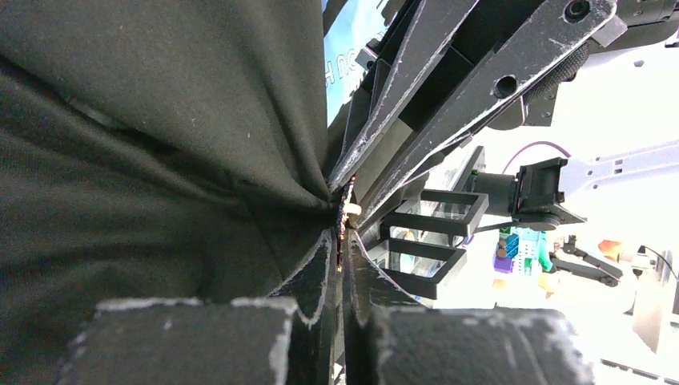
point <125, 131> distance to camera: 0.113 m
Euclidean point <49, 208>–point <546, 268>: 1.203 m
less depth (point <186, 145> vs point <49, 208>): Point <49, 208>
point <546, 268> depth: 1.051 m
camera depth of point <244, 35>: 0.142 m
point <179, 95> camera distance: 0.121 m
